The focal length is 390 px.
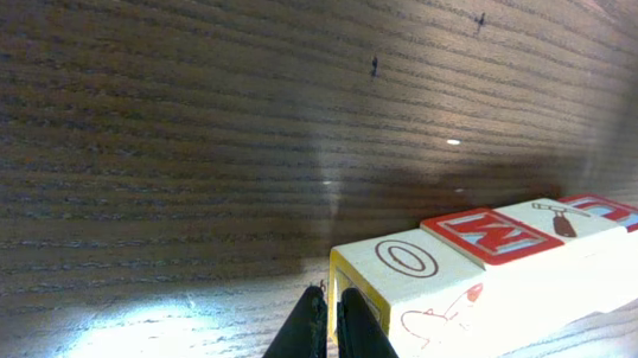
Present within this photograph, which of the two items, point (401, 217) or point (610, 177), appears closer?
point (401, 217)

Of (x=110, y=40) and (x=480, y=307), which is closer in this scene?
(x=110, y=40)

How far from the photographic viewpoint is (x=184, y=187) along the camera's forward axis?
0.278 ft

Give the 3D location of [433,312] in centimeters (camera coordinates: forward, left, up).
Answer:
(9.0, -2.7, -3.1)

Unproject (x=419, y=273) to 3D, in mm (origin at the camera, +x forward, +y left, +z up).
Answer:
(96, -25, -24)

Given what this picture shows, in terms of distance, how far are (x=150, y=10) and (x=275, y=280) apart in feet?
0.227

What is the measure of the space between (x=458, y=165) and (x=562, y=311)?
54 mm

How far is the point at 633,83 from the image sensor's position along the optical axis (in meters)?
0.159

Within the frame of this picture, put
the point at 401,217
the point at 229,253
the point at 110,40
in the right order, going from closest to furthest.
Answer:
1. the point at 110,40
2. the point at 229,253
3. the point at 401,217

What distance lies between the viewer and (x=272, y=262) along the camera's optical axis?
101mm

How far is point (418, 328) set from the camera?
8.9 centimetres

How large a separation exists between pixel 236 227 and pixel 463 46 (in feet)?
0.264

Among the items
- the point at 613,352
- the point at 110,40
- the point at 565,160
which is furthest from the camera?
the point at 613,352

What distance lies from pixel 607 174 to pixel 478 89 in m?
0.104

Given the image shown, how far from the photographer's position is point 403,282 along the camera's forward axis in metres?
0.092

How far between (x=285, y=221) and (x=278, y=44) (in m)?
0.043

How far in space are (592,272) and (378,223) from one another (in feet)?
0.223

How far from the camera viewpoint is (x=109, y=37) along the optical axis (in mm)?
70

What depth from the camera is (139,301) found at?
0.288ft

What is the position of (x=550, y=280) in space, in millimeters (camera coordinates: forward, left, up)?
(107, -66, -29)

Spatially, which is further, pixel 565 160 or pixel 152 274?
pixel 565 160

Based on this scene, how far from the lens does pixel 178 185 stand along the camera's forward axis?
0.275 ft

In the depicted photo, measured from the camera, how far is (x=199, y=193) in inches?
3.41
